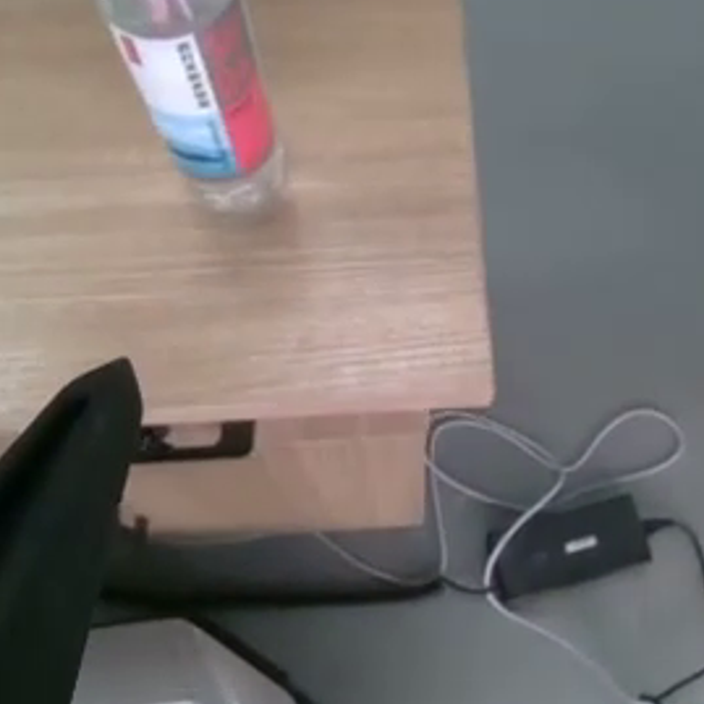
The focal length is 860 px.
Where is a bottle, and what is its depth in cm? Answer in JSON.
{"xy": [174, 9], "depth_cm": 32.0}
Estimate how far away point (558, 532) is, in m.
1.105
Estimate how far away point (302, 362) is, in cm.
45.9
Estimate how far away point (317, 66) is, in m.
0.508
